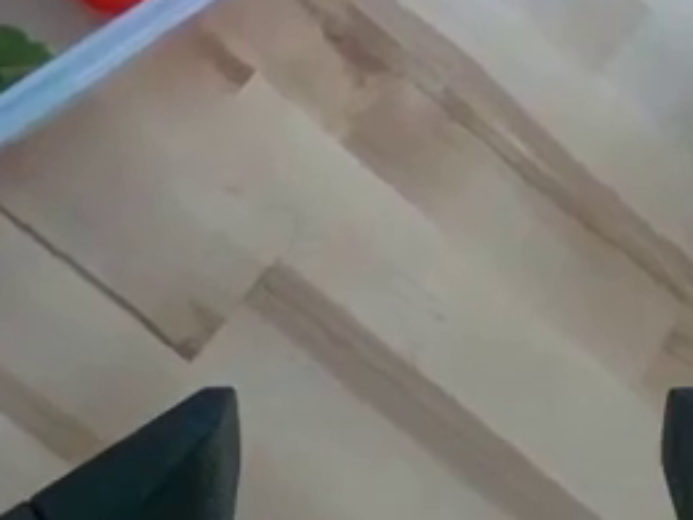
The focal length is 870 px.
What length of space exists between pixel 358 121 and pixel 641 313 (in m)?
0.124

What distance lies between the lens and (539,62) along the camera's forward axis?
0.321 meters

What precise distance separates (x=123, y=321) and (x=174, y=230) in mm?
32

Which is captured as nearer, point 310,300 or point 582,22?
point 310,300

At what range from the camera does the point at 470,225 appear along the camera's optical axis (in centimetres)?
30.0

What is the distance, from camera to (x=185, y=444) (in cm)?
8.7

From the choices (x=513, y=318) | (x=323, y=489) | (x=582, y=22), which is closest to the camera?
(x=323, y=489)

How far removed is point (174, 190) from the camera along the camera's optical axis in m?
0.276

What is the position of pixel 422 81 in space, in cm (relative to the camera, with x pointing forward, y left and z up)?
(30.6, -2.7, 6.3)

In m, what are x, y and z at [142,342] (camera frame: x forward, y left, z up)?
(0.264, 0.061, -0.025)

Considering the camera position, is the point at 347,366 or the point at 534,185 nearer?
the point at 347,366

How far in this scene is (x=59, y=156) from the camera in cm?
26.9

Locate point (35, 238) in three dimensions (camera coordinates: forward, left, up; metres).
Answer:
(0.262, 0.091, 0.006)

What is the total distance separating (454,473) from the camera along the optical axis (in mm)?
281

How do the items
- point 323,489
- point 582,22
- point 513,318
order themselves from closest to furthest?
point 323,489 → point 513,318 → point 582,22

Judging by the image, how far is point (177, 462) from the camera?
82 mm

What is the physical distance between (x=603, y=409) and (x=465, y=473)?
0.057m

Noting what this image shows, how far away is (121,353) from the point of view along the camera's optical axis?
10.29 inches

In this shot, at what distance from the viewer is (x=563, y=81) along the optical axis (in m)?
0.322

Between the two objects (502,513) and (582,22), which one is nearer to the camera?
(502,513)

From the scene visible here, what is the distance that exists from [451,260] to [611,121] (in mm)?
88

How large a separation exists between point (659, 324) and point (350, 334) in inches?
4.64
